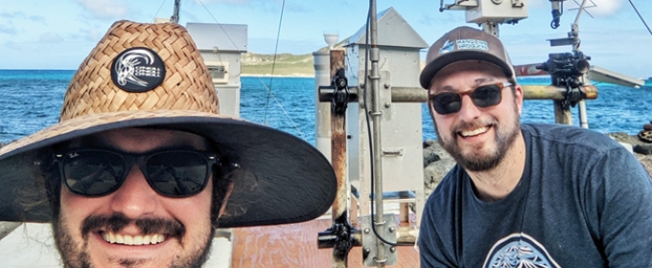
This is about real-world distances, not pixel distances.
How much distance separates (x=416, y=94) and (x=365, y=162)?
0.85 m

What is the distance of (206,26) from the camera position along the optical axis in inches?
195

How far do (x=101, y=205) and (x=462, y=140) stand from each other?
1374 mm

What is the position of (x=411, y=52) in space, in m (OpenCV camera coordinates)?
(0.66, -0.63, 3.54)

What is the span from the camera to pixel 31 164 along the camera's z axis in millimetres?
1092

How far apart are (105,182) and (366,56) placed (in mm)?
1649

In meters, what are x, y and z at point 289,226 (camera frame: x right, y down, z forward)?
(-0.35, 0.88, 4.41)

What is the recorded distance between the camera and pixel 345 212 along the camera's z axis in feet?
8.16

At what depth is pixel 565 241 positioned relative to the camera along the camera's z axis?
5.28ft

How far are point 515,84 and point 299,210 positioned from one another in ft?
3.55

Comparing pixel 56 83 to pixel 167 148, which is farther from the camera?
pixel 56 83

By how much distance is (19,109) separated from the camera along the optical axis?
27.8m

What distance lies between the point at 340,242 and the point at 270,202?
3.68 feet

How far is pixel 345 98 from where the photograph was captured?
2.41 meters

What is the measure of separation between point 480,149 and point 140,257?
1332mm

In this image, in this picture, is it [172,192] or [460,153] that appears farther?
[460,153]

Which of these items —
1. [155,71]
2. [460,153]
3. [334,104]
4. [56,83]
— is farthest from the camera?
[56,83]

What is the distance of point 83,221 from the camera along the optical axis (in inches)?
36.4

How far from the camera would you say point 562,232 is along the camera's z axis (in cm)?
162

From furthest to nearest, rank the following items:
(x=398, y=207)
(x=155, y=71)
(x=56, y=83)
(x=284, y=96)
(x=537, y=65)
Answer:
(x=56, y=83), (x=284, y=96), (x=398, y=207), (x=537, y=65), (x=155, y=71)

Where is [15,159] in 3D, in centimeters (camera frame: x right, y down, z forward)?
(-72, 6, 108)

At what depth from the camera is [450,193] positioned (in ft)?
6.55

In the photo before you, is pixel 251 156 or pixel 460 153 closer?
pixel 251 156
